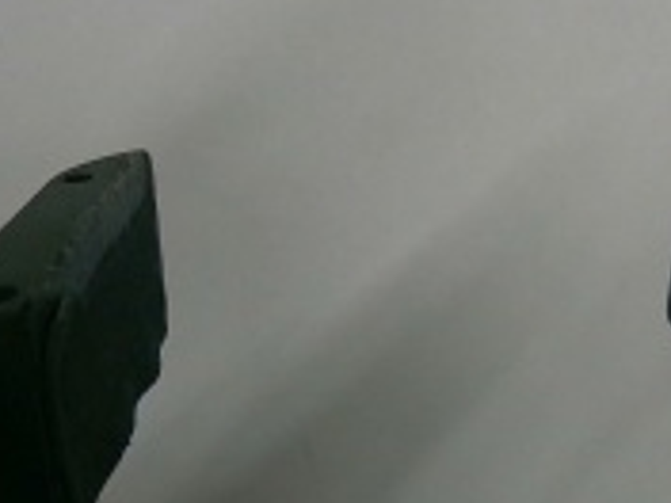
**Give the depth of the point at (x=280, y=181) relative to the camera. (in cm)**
14.3 cm

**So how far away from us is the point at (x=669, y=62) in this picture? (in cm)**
15.4 cm

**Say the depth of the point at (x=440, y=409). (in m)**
0.134 m

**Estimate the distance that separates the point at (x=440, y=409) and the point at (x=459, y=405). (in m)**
0.003 m

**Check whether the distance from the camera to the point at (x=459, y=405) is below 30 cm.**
yep

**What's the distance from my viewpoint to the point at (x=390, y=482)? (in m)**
0.131 m

